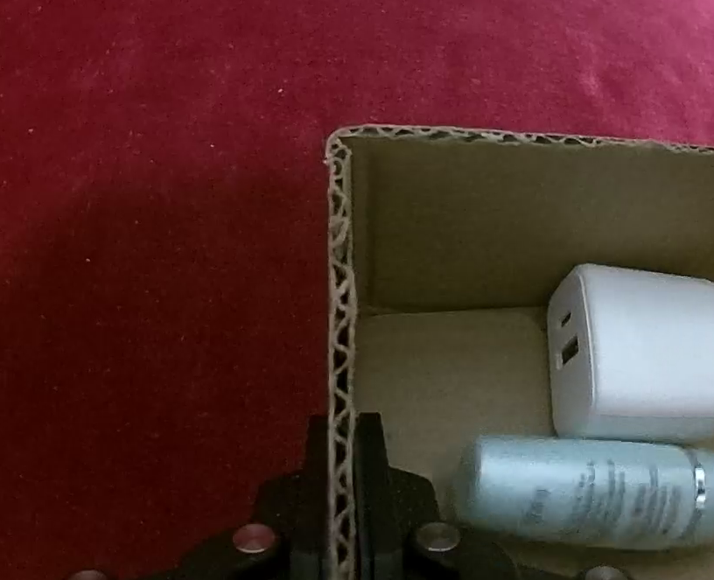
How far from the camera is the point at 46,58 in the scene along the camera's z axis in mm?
206

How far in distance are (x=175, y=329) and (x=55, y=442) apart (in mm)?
49

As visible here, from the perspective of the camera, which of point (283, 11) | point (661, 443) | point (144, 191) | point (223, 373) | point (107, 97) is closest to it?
point (661, 443)

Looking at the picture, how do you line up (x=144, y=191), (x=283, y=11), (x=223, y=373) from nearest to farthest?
(x=223, y=373) → (x=144, y=191) → (x=283, y=11)

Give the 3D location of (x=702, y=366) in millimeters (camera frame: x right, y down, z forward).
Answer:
(86, 19, 112)

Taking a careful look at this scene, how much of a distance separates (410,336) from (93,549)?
0.10 metres

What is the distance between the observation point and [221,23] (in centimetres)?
21.1

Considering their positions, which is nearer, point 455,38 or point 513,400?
point 513,400

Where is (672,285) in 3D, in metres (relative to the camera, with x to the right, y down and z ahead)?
(0.082, -0.001, 0.122)

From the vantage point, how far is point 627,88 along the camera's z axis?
7.77 inches

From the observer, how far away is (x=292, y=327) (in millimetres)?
147

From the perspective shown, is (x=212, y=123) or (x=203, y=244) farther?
(x=212, y=123)

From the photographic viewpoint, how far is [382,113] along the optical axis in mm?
185

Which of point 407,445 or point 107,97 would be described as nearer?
point 407,445

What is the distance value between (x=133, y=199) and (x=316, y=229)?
0.208ft

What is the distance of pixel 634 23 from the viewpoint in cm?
22.0

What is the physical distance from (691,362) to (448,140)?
82mm

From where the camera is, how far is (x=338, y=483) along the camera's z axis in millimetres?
75

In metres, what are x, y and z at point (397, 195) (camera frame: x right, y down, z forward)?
(0.008, -0.018, 0.104)

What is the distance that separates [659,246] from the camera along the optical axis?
0.397 ft

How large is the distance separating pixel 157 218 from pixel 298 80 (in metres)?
0.08

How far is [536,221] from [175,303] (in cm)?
10.1

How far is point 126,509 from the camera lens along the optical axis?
0.12m
